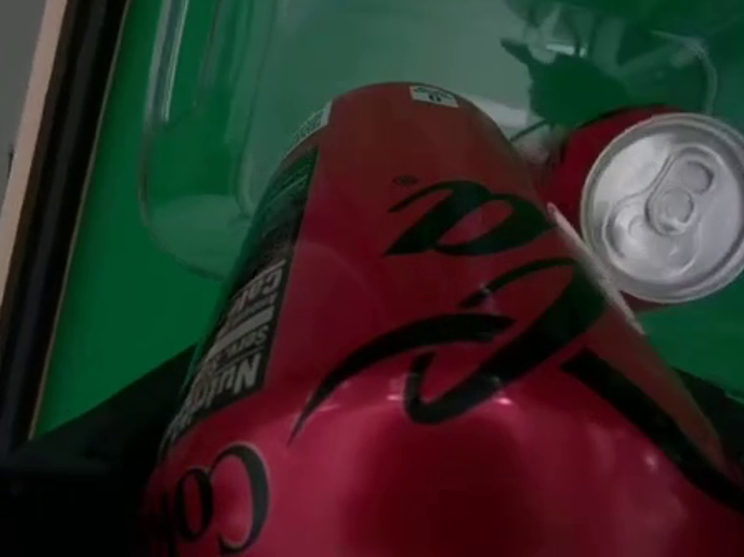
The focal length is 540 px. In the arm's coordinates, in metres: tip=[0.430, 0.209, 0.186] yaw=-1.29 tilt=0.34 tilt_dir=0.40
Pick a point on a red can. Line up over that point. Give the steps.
Red can: at (435, 410)
Where the gripper would land: (387, 357)
Offset right in the picture: about 0.002 m
Offset up in the picture: about 0.005 m, after correcting for the viewing angle (in raw pixels, the point is below the landing spot)
Picture right, in the arm's axes = (cos(yaw), sin(yaw)) = (cos(-1.29), sin(-1.29)) = (0.277, -0.961)
Picture up, in the arm's axes = (-sin(yaw), cos(yaw)) = (0.961, 0.277)
Move = offset right * picture right + offset up * picture up = 0.002 * (0.277, -0.961) + 0.005 * (0.961, 0.277) = (0.005, -0.001) m
Goal = tip + move = (0.430, 0.209) + (0.005, -0.001) = (0.435, 0.208) m
Distance to move = sqrt(0.005^2 + (-0.001)^2) = 0.005 m
Lined up before the move (within 0.02 m)? 0.005 < 0.02, so yes
